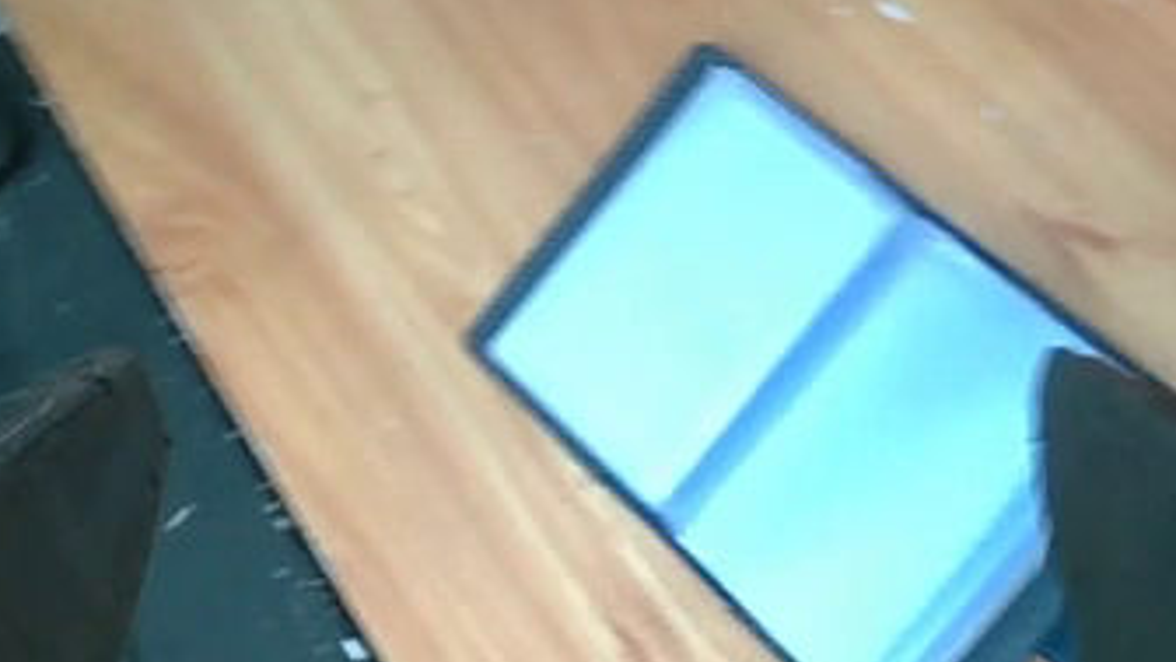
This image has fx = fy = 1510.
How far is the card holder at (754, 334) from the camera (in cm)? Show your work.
True size ≈ 10.0 cm
Edge pixels: (694, 563), (993, 258)
Size in the image = sqrt((993 - 694)^2 + (563 - 258)^2) = 427 px
Depth = focal length * true size / size in the image = 1510 * 10.0 / 427 = 35.4 cm
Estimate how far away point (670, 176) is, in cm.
39.0
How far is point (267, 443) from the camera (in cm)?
42.8
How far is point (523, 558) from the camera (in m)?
0.386
